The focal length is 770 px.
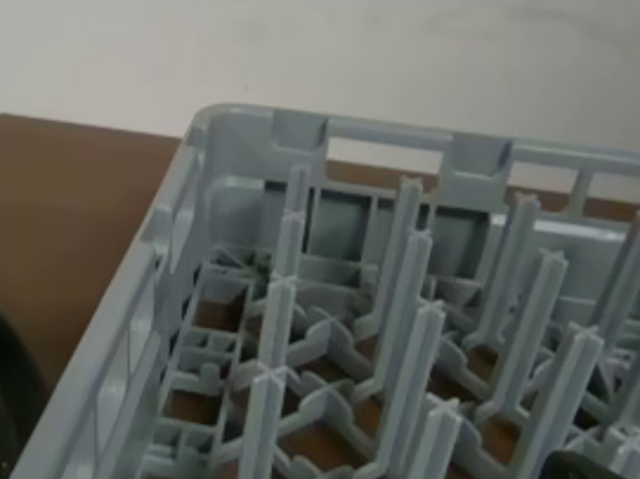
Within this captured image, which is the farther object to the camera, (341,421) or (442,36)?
(442,36)

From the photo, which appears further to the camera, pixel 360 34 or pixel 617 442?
pixel 360 34

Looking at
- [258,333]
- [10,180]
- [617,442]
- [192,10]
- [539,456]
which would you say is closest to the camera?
[539,456]

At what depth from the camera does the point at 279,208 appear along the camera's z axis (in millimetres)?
431

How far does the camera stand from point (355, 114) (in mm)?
625

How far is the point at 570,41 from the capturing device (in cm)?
59.8

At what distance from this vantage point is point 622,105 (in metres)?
0.622

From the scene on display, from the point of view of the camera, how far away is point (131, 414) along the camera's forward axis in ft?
0.866

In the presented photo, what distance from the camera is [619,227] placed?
1.492ft

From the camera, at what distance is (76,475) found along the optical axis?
0.214m

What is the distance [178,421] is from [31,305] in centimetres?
12.1

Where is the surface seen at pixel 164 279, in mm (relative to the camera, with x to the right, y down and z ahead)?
(-64, 17, 308)

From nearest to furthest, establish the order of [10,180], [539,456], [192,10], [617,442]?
[539,456]
[617,442]
[10,180]
[192,10]

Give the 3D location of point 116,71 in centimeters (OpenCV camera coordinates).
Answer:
(-16.6, -13.8, 61.0)

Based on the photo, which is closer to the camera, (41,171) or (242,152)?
(242,152)

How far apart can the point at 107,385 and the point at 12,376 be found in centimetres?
12.2

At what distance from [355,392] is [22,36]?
0.418m

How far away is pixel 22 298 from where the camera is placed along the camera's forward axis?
408 mm

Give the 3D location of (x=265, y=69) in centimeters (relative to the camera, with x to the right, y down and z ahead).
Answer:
(-4.4, -13.5, 60.8)

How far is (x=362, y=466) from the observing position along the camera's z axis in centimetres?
34.2

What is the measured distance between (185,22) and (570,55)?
0.285 meters
